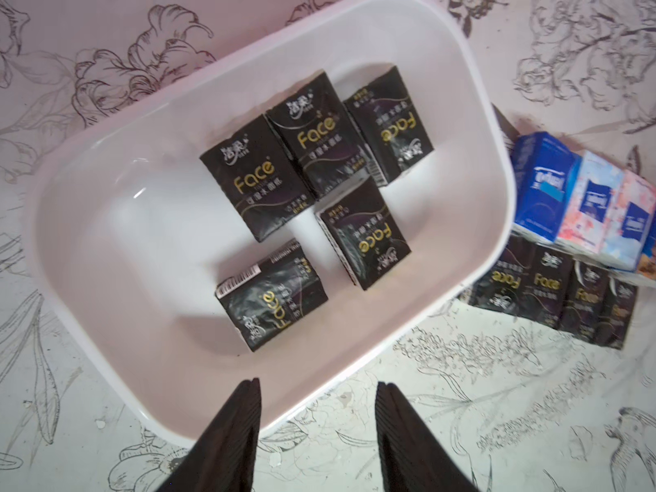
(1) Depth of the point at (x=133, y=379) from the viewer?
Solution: 5.3 in
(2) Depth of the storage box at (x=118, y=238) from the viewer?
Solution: 6.9 in
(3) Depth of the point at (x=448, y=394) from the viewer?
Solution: 10.2 in
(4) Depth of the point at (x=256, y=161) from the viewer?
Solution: 6.7 in
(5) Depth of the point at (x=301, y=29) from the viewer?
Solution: 5.2 in
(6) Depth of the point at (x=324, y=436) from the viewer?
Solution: 9.2 in
